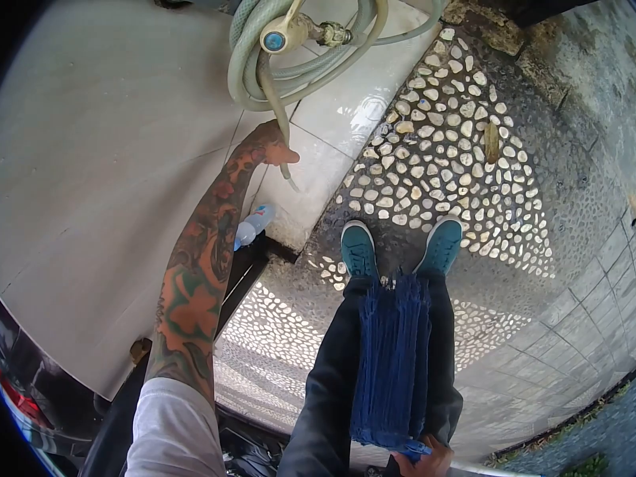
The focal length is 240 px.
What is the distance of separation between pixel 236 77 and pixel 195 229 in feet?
0.576

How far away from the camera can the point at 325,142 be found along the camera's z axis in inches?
26.58

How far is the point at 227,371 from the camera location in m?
1.541

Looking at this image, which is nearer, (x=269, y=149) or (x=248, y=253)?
(x=269, y=149)

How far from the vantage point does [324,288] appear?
882 mm

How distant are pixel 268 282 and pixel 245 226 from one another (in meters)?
0.315

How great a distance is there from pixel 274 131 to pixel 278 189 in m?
0.416

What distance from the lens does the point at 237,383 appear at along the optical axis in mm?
1612

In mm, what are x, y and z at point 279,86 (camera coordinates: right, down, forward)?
(-64, -232, 319)

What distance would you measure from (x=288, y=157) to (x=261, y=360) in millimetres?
1263

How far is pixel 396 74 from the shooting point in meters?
0.515

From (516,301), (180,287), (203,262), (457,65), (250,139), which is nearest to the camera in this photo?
(180,287)

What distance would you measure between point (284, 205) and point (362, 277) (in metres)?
0.345

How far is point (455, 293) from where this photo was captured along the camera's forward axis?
29.54 inches

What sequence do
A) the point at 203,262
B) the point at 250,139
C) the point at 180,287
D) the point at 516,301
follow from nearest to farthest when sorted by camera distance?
the point at 180,287, the point at 203,262, the point at 250,139, the point at 516,301

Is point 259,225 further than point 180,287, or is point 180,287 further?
point 259,225

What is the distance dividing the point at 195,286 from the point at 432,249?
1.988ft

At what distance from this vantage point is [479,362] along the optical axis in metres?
0.897

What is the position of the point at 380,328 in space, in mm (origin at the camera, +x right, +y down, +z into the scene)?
(130, 193, 484)

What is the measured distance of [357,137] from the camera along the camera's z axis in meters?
0.649

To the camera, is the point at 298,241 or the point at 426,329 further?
the point at 298,241

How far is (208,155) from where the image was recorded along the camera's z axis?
0.393m

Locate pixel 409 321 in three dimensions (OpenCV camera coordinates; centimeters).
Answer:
(17.8, 16.6, 43.9)
